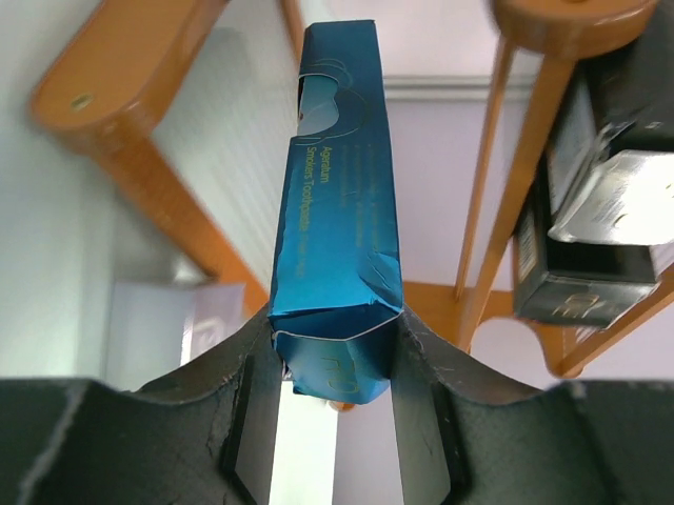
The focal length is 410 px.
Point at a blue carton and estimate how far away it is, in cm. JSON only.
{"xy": [335, 305], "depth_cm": 11.4}
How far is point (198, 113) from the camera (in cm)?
19.3
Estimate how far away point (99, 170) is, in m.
0.14
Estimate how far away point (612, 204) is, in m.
0.12
